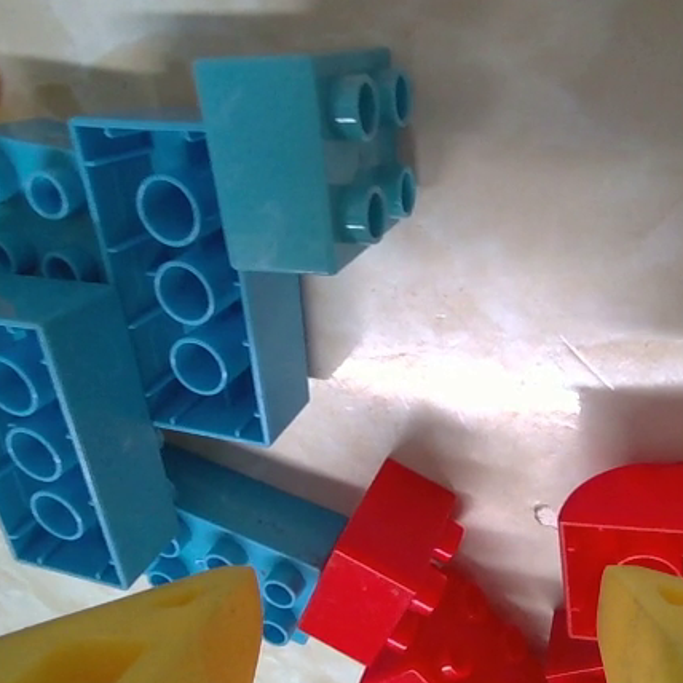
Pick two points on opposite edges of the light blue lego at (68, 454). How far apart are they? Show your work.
Physical span ≈ 6.9 cm
Endpoints: (3, 275), (115, 584)
Span in the image = sqrt((115 - 3)^2 + (584 - 275)^2) = 329 px
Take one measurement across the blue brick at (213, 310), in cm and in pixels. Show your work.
Physical span ≈ 6.4 cm
Endpoints: (154, 118), (254, 443)
Span in the image = sqrt((254 - 154)^2 + (443 - 118)^2) = 340 px
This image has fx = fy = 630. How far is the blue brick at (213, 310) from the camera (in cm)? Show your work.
Depth = focal length * physical span / span in the image = 630 * 6.4 / 340 = 11.9 cm
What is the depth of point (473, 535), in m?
0.157
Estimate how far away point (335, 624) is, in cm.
13.8
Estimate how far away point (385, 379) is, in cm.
14.3
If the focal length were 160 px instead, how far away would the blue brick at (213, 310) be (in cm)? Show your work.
Depth = focal length * physical span / span in the image = 160 * 6.4 / 340 = 3.0 cm
